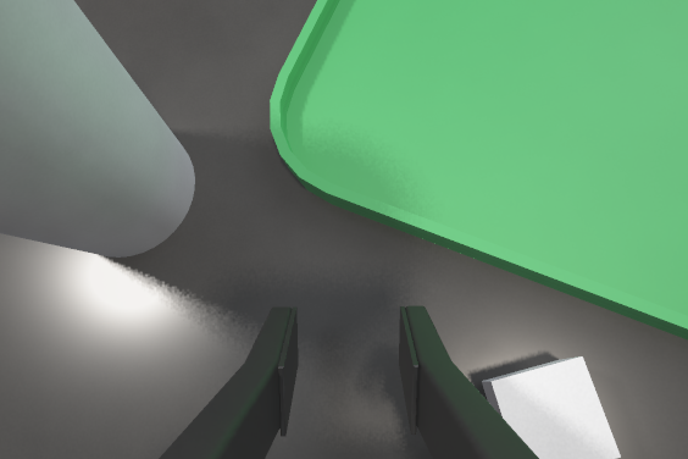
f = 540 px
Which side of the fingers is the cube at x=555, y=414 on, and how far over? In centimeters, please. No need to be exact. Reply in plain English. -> About 5 cm right.
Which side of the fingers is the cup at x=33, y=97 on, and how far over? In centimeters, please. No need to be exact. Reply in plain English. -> About 6 cm left.
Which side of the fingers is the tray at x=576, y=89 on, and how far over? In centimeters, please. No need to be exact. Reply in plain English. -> About 8 cm right.
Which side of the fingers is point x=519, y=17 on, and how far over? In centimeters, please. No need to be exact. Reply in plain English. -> About 6 cm right.
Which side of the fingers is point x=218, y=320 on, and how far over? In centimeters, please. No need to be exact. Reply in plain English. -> About 4 cm left.
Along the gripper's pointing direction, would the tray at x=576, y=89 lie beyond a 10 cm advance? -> no
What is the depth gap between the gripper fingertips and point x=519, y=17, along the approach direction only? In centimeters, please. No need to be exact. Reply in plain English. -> It's 8 cm.
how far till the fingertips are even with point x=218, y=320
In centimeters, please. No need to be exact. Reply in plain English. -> About 4 cm along the axis.
